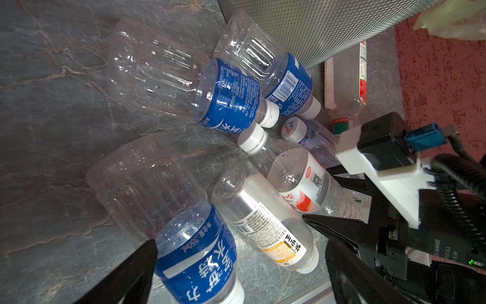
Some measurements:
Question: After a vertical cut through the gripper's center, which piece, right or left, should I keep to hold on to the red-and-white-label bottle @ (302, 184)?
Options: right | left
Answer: right

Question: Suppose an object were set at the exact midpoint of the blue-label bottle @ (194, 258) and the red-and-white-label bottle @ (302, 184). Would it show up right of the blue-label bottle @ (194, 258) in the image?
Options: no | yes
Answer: yes

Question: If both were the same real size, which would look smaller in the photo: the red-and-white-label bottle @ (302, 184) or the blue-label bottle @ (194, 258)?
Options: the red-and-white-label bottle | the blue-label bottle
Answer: the red-and-white-label bottle

